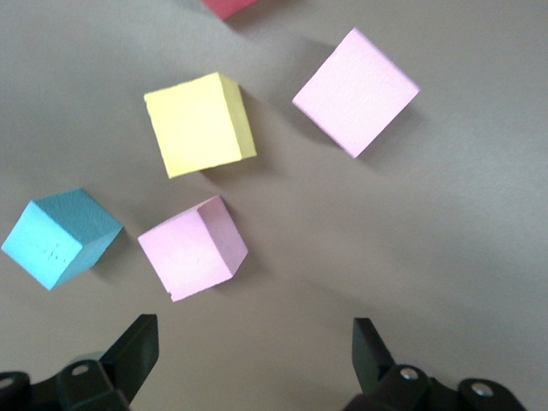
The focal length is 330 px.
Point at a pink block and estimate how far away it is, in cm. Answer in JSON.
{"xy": [356, 93], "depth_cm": 22.1}
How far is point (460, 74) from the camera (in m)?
0.27
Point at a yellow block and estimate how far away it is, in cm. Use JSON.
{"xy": [199, 117], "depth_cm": 24.1}
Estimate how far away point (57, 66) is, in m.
0.31
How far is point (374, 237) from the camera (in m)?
0.31
